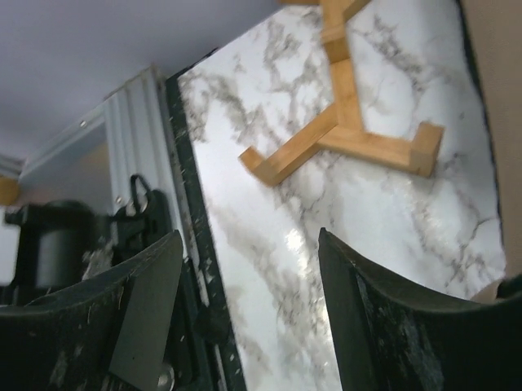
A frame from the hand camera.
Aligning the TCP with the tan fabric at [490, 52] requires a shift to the right.
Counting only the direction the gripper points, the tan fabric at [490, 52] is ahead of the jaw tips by 0.060 m.
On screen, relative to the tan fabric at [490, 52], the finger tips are lower.
